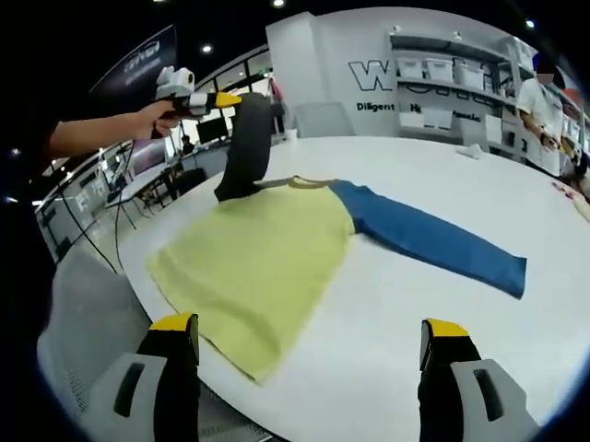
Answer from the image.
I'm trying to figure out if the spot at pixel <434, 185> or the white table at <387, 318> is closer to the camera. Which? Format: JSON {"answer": "white table at <387, 318>"}
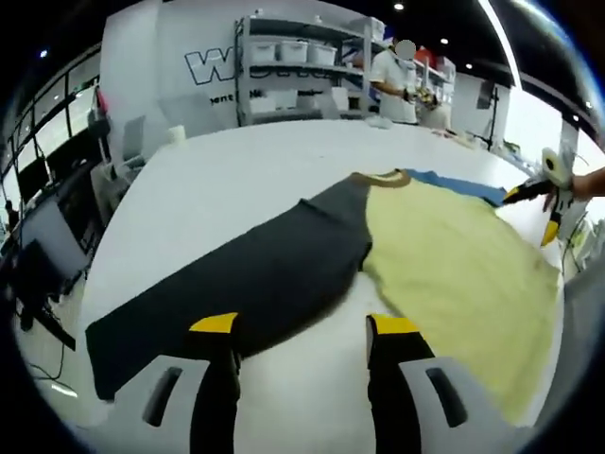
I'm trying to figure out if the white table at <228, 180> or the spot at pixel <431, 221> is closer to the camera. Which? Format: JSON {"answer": "spot at pixel <431, 221>"}
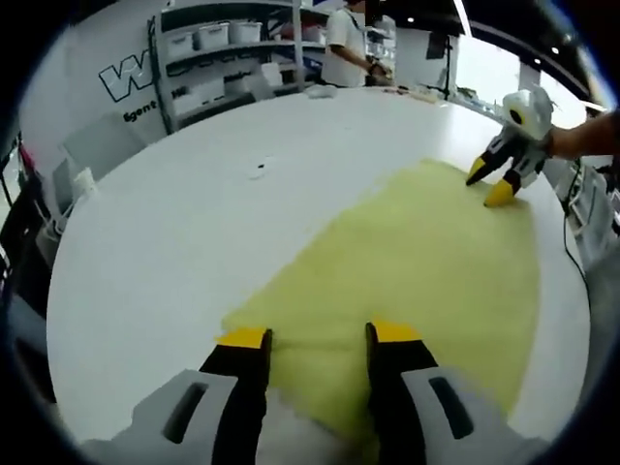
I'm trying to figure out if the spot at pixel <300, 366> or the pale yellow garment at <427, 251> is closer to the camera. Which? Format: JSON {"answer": "spot at pixel <300, 366>"}
